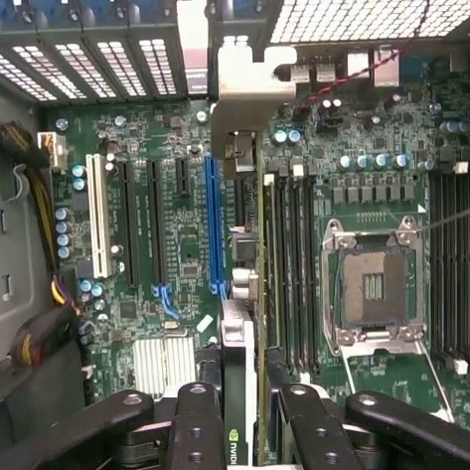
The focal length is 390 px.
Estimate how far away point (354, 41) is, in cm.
24.5
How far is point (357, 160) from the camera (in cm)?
27.9
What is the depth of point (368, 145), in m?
0.28
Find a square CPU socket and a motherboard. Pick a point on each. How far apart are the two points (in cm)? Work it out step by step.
Square CPU socket: at (374, 275), depth ≈ 29.1 cm
Motherboard: at (368, 166), depth ≈ 28.5 cm
Offset across the image ≈ 8.1 cm
Depth offset = 29.1 − 28.5 = 0.6 cm
Straight-line distance = √(offset across the image² + depth offset²) = √(8.1² + 0.6²) = 8.1 cm
